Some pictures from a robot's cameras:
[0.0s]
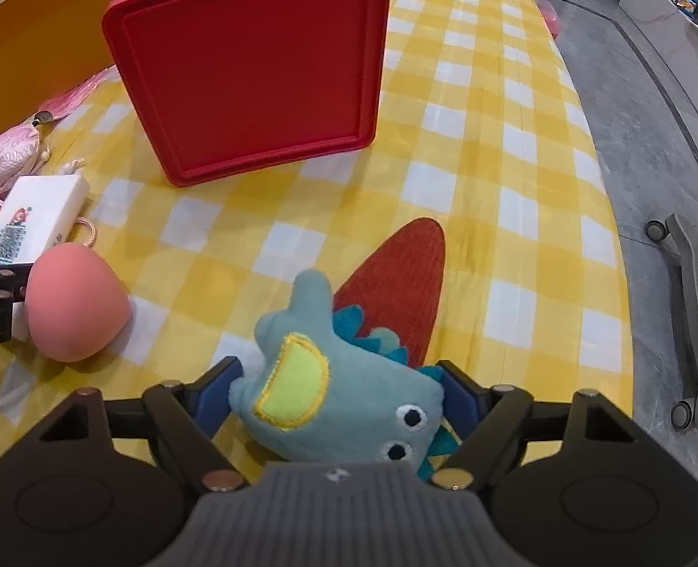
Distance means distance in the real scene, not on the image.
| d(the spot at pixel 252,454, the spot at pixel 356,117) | 7 in. |
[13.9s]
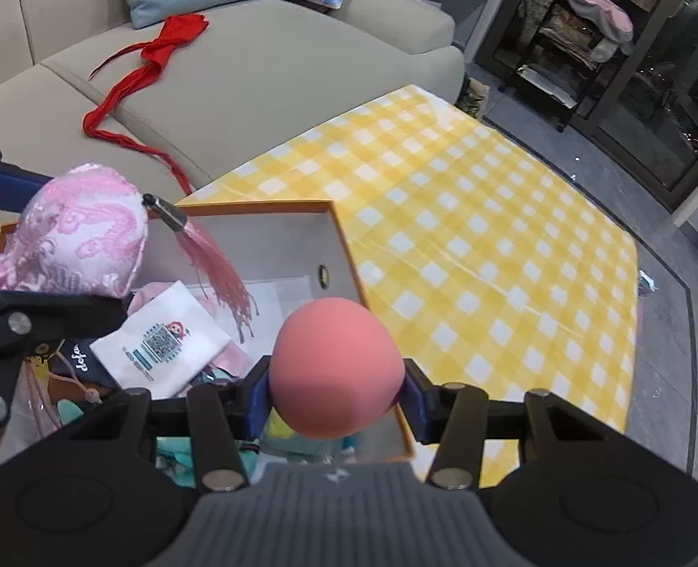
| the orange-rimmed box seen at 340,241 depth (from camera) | 12 in. |
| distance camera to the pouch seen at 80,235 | 4 in. |
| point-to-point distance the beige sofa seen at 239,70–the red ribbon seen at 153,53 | 6 in. |
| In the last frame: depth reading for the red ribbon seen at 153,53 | 20 in. |
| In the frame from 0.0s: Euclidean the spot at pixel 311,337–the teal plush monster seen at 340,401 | 1 in. |
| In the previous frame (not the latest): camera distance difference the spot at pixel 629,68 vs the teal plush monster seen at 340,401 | 36 in. |
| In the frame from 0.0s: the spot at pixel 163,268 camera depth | 7 in. |
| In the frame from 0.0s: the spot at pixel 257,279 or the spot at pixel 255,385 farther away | The spot at pixel 257,279. |
